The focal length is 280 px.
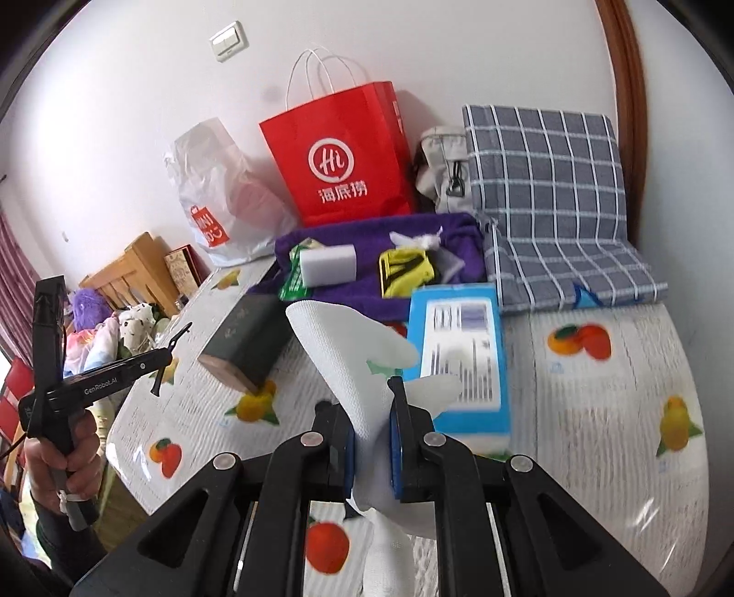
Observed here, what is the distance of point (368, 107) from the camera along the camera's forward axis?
1.194 ft

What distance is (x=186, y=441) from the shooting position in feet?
0.964

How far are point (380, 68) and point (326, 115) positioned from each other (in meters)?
0.167

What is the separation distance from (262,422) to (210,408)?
0.098 m

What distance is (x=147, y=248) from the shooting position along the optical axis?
0.791 meters

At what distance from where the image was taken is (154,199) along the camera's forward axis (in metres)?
0.711

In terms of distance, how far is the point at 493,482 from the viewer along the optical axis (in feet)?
0.209

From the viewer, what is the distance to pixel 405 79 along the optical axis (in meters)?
0.401

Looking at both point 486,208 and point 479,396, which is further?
point 486,208

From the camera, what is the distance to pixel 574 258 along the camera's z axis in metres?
0.321

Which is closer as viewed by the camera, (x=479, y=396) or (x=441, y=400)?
(x=441, y=400)

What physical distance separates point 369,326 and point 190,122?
795mm

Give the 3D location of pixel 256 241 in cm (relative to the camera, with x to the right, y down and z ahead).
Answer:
(-24.1, -14.7, 53.9)

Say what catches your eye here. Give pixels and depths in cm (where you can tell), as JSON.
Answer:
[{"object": "checked cushion", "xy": [546, 183], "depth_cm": 32.3}, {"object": "pale green cuff", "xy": [386, 369]}]

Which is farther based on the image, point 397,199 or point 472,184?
point 397,199

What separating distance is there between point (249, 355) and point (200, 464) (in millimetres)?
159

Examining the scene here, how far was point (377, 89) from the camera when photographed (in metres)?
0.349

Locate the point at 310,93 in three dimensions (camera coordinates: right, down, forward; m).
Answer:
(-0.128, -0.451, 0.447)
